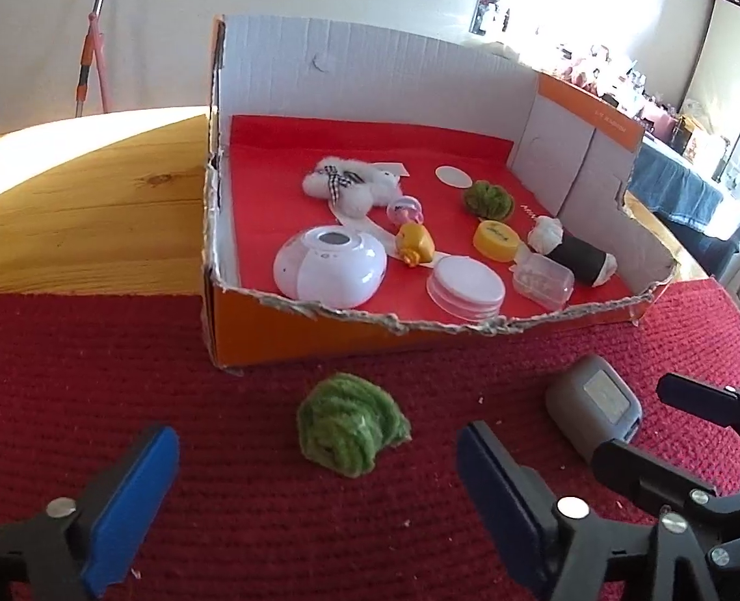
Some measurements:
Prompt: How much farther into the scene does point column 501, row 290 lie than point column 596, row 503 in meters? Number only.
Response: 0.053

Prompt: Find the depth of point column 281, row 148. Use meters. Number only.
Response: 0.292

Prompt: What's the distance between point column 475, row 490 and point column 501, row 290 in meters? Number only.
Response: 0.122

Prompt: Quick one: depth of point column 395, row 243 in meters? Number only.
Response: 0.217

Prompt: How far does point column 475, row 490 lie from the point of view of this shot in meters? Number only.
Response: 0.098

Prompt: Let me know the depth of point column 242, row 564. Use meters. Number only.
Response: 0.105

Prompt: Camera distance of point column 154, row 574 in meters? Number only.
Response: 0.093

